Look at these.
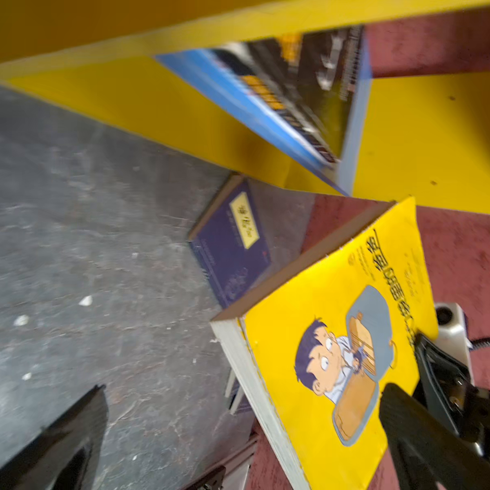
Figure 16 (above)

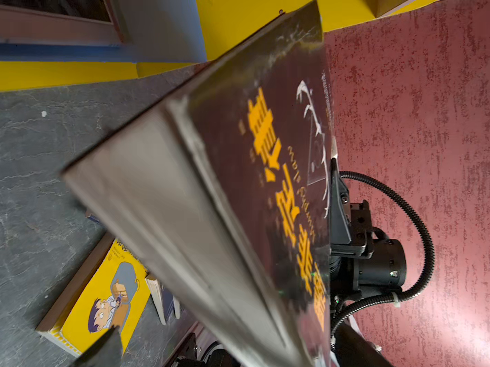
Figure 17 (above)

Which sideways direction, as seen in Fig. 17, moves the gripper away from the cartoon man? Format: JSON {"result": "right"}
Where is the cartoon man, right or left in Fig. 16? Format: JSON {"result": "right"}
